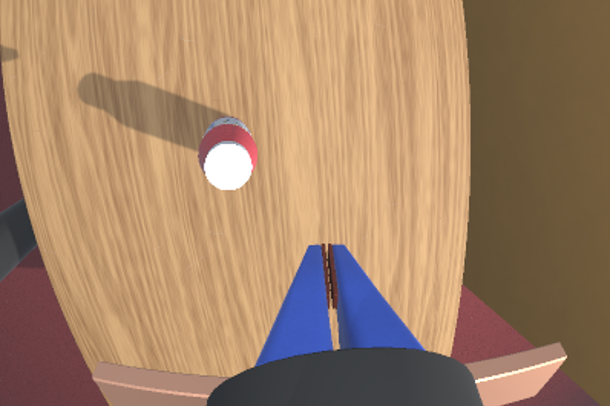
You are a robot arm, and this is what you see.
Measured along the approach axis, the fingertips are short of the bottle @ (x=227, y=155) by 0.103 m.
Measured from the fingertips, the spot at pixel (x=144, y=210) is 0.282 m away.
Measured against the claw, the bottle @ (x=227, y=155) lies left.
